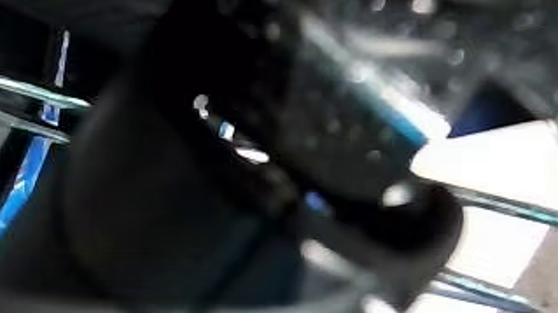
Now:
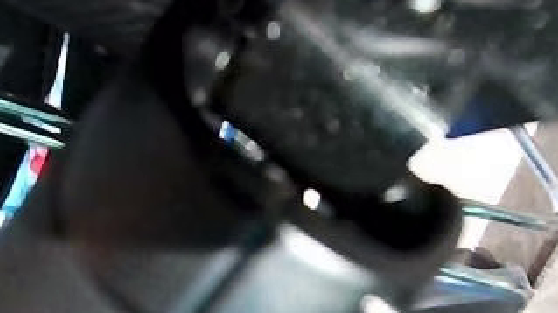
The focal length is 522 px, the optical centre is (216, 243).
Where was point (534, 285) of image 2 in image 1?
out of view
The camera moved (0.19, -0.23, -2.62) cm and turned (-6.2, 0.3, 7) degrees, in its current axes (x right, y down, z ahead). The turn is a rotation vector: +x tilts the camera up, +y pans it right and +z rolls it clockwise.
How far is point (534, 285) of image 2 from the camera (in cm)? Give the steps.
In image 1: out of view, so can't triangulate
Depth ≈ 92.2 cm
